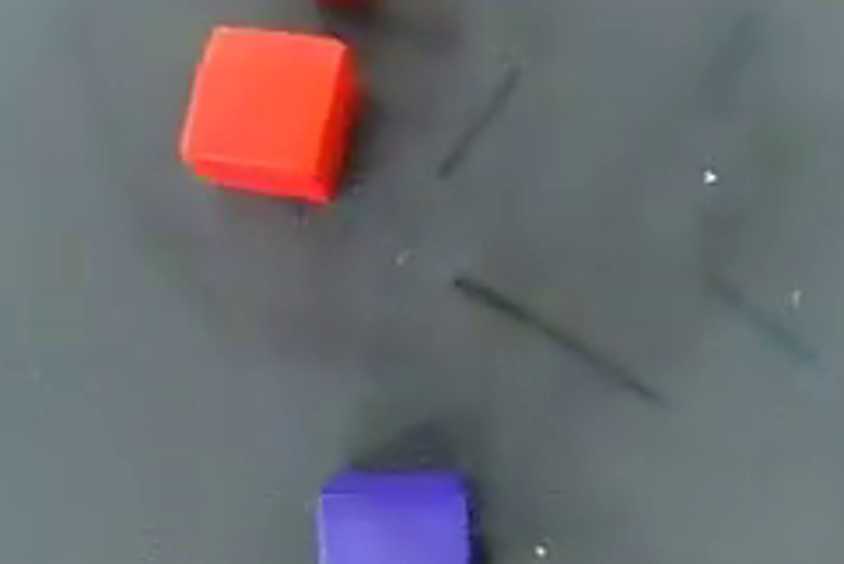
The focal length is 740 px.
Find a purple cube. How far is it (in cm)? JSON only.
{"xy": [386, 530], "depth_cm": 14.3}
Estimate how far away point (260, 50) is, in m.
0.141
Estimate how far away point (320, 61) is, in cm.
14.2
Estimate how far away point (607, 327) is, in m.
0.178
